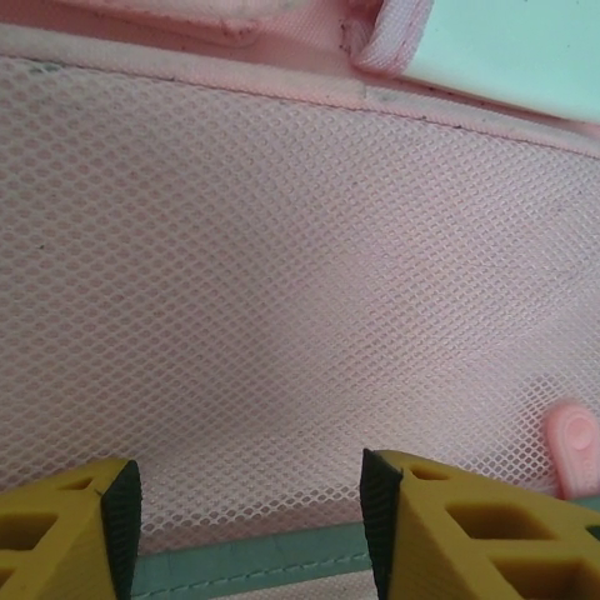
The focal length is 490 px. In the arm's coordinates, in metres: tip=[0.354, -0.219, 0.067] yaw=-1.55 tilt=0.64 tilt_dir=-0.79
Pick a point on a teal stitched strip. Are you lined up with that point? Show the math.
Teal stitched strip: pixel (248, 574)
Going straight down, the gripper lands at: (220, 455)
Offset right in the picture ≈ 0.003 m
Offset up in the picture ≈ -0.025 m
Picture right, in the arm's axes = (cos(yaw), sin(yaw)) = (cos(-1.55), sin(-1.55)) = (0.021, -1.000)
Picture up, in the arm's axes = (-sin(yaw), cos(yaw)) = (1.000, 0.021)
Move = offset right × picture right + offset up × picture up = 0.003 × (0.021, -1.000) + (-0.025) × (1.000, 0.021) = (-0.025, -0.004) m
Goal = tip + move = (0.354, -0.219) + (-0.025, -0.004) = (0.329, -0.223) m
Length of the move = √((-0.025)² + (-0.004)²) = 0.025 m
Lined up (within 0.02 m)? 0.025 ≥ 0.02, so no
